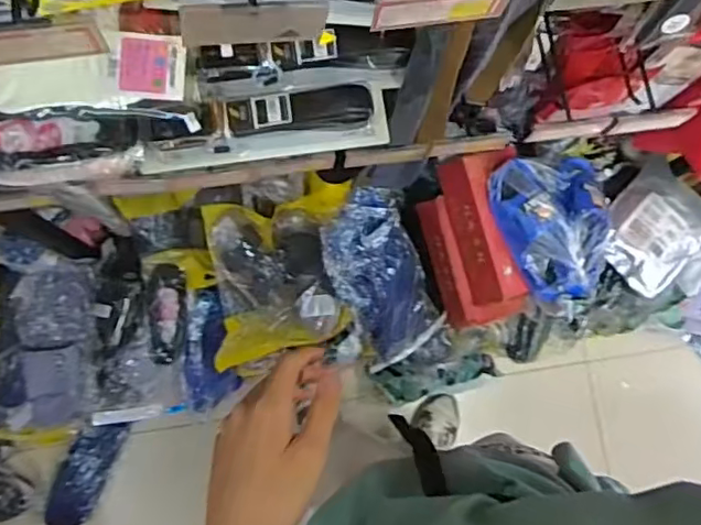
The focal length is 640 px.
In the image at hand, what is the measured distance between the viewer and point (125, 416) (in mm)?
1309

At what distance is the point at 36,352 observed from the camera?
1.182m

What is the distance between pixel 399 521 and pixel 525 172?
77.8cm

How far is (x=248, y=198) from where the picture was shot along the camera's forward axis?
1.310 metres

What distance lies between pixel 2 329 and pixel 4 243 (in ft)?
0.863

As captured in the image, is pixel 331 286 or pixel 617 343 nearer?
pixel 331 286

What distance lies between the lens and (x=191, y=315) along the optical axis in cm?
131.0

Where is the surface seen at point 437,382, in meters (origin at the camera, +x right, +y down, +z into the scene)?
(0.202, 0.281, 1.512)

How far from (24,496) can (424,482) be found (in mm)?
1226

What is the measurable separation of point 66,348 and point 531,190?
0.891 metres

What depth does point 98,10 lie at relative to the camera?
700 millimetres

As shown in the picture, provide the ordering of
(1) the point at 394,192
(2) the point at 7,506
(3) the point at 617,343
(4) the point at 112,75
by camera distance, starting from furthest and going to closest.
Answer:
(3) the point at 617,343 → (2) the point at 7,506 → (1) the point at 394,192 → (4) the point at 112,75

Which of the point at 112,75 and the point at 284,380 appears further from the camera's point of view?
the point at 112,75

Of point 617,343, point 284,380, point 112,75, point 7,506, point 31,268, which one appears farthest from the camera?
point 617,343

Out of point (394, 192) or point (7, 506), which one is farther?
point (7, 506)

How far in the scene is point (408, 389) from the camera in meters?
1.500

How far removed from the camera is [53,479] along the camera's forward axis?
1494 millimetres

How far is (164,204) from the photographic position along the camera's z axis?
1.182 meters

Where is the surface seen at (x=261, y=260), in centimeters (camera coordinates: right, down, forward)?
(-16.6, -0.4, 120.1)

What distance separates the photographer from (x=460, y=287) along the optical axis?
1.244 m

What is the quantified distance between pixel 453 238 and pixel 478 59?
0.536m

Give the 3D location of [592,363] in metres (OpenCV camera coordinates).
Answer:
(0.633, 0.265, 1.701)

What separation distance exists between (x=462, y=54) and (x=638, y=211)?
69.1 cm
